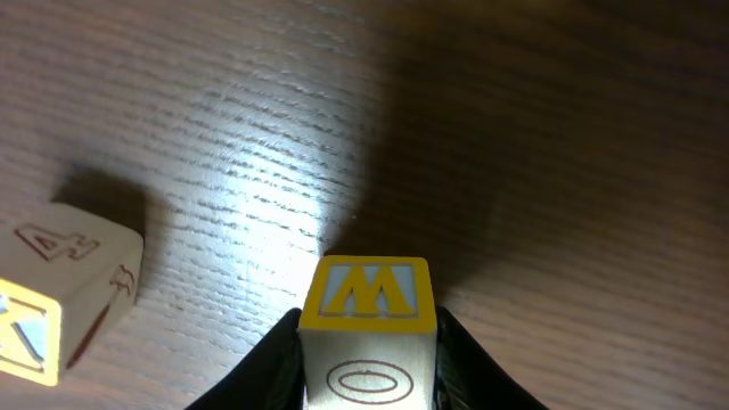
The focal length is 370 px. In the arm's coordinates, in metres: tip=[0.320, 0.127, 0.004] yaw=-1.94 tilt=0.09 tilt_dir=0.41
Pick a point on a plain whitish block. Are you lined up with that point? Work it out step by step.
Plain whitish block: at (70, 252)
Spot straight below the gripper: (360, 339)
Gap right in the picture ~ -0.073 m
Gap up in the picture ~ 0.021 m
Picture right, in the arm's axes = (cos(yaw), sin(yaw)) = (cos(-1.94), sin(-1.94)) = (-0.361, -0.933)
Picture up, in the arm's axes = (-sin(yaw), cos(yaw)) = (0.933, -0.361)
Move = gap right * picture right + gap up * picture up = -0.073 * (-0.361, -0.933) + 0.021 * (0.933, -0.361) = (0.046, 0.061) m
Goal = tip + move = (0.320, 0.127) + (0.046, 0.061) = (0.366, 0.188) m
Distance to move = sqrt(0.046**2 + 0.061**2) = 0.076 m
Lined up (within 0.02 m)? 0.076 >= 0.02, so no
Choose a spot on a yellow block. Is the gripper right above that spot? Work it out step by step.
Yellow block: at (370, 292)
Spot straight below the gripper: (360, 339)
Gap right in the picture ~ 0.002 m
Gap up in the picture ~ 0.017 m
Picture right, in the arm's axes = (cos(yaw), sin(yaw)) = (cos(-1.94), sin(-1.94)) = (-0.361, -0.933)
Picture up, in the arm's axes = (-sin(yaw), cos(yaw)) = (0.933, -0.361)
Move = gap right * picture right + gap up * picture up = 0.002 * (-0.361, -0.933) + 0.017 * (0.933, -0.361) = (0.015, -0.008) m
Goal = tip + move = (0.320, 0.127) + (0.015, -0.008) = (0.335, 0.119) m
Distance to move = sqrt(0.015**2 + (-0.008)**2) = 0.017 m
Lined up (within 0.02 m)? 0.017 < 0.02, so yes
